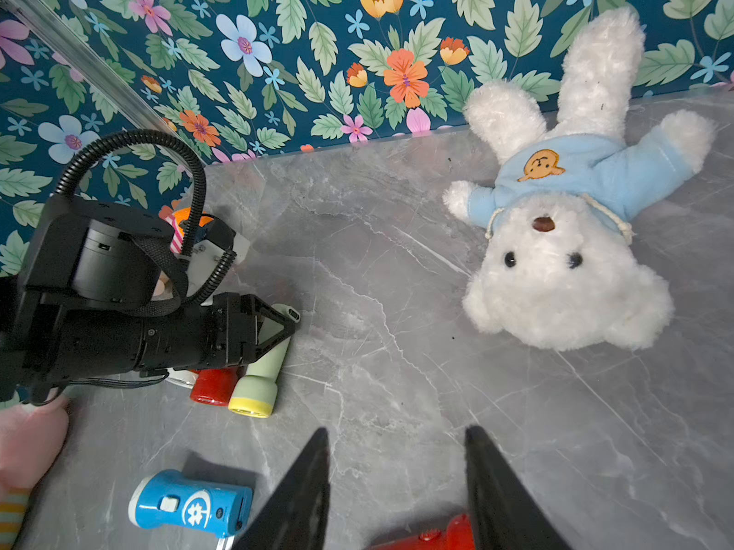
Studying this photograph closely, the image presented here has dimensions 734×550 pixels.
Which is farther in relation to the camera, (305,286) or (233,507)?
(305,286)

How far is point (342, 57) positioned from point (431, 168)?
0.206 metres

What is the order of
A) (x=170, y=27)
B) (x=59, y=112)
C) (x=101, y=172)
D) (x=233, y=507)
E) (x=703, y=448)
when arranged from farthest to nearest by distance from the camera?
(x=101, y=172)
(x=59, y=112)
(x=170, y=27)
(x=233, y=507)
(x=703, y=448)

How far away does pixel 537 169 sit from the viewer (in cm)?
27.4

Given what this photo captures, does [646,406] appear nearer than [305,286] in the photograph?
Yes

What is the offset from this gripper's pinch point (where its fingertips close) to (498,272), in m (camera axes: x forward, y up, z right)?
(0.154, 0.051, 0.102)

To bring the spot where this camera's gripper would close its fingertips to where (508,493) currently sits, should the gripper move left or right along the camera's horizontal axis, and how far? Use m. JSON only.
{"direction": "right", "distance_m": 0.023}

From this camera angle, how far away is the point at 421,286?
367 millimetres

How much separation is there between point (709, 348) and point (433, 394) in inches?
8.93

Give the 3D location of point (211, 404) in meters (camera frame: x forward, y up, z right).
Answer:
(0.412, -0.153, -0.195)

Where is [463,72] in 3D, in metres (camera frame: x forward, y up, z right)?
(0.422, 0.268, 0.137)

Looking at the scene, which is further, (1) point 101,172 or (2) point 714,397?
(1) point 101,172

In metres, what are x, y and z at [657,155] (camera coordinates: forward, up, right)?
(0.210, 0.082, 0.214)

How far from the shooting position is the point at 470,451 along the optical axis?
0.087 metres

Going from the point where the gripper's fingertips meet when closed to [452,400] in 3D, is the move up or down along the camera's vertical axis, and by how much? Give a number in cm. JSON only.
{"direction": "down", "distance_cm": 6.3}

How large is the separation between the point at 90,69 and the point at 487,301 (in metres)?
0.812

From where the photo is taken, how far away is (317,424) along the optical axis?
33.9 cm

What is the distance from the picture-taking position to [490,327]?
0.911 ft

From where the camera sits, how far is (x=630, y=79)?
0.258m

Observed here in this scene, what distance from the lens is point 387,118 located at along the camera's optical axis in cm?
51.9

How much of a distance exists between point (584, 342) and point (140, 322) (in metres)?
0.344

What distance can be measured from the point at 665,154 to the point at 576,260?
9.6cm

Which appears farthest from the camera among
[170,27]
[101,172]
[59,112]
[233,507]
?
[101,172]

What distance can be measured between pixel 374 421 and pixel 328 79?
1.560 ft

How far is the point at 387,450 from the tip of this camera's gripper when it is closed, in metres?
0.228

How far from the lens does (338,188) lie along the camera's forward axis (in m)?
0.529

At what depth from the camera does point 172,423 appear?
16.77 inches
